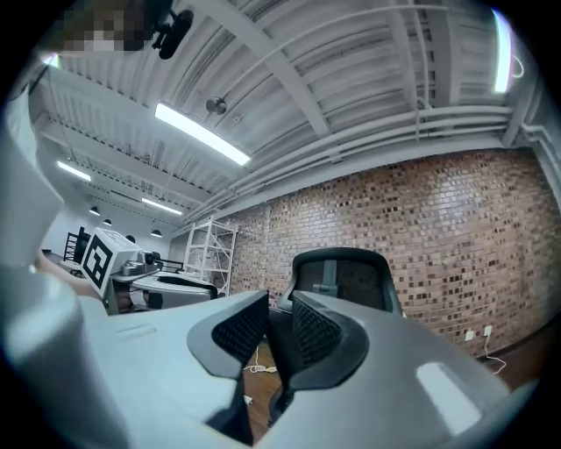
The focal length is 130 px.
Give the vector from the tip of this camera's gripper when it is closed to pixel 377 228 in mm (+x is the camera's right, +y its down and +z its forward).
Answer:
(1046, -17, 1155)

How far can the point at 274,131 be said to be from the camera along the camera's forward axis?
5.572 feet

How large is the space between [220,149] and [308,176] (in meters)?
1.344

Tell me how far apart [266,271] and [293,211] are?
1.011m

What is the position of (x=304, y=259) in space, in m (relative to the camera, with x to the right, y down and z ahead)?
(0.069, 0.103, 0.392)

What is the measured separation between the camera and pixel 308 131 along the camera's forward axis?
5.422ft

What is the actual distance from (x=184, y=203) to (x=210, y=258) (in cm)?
295.6

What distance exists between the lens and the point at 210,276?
2864 mm

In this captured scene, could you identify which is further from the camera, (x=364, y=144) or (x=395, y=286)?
(x=364, y=144)

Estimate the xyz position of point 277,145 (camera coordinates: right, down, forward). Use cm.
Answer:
(-6.9, -128.2, 193.7)

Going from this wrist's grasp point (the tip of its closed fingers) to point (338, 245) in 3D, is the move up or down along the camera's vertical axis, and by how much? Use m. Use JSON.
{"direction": "down", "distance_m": 0.191}

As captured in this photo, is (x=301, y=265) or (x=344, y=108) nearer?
(x=301, y=265)

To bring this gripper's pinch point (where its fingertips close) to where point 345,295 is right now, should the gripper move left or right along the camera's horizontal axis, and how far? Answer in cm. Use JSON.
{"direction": "right", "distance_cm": 16.4}

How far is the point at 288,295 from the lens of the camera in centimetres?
39.2

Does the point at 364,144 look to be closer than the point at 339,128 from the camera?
Yes

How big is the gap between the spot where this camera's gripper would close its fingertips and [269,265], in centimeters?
197.7

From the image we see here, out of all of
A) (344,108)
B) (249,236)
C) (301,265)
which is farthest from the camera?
(249,236)

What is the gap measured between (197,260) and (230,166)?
1934 millimetres

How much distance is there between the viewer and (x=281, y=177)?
204.4 centimetres

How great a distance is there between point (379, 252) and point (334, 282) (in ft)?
4.127

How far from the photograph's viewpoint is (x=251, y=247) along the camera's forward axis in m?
2.357

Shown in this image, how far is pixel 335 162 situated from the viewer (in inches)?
71.32

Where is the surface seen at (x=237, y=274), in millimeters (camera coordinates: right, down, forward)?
(-831, 931, 2372)

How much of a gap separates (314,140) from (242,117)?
1097 millimetres

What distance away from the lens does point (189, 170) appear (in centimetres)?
250.0

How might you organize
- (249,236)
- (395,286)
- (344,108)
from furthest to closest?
(249,236), (344,108), (395,286)

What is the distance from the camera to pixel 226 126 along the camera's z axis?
1608 mm
